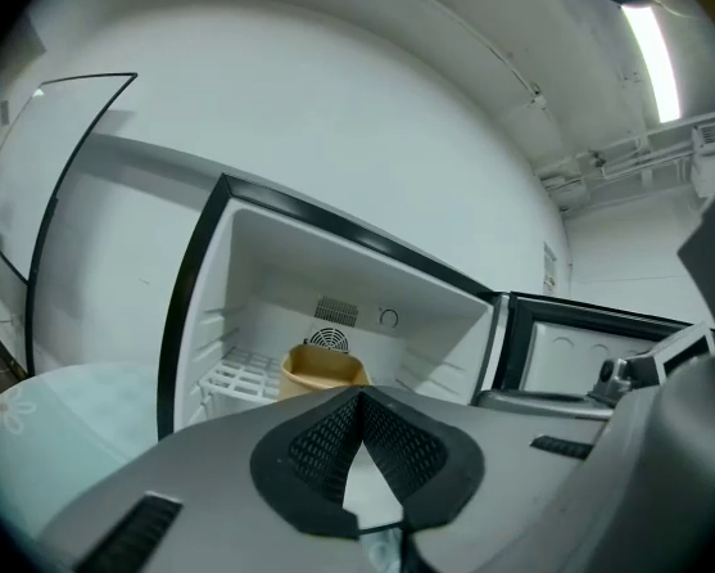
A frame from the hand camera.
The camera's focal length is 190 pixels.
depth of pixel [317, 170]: 63.6cm
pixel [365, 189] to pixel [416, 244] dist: 30.4cm
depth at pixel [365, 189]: 70.0cm
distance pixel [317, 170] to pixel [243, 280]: 56.1cm
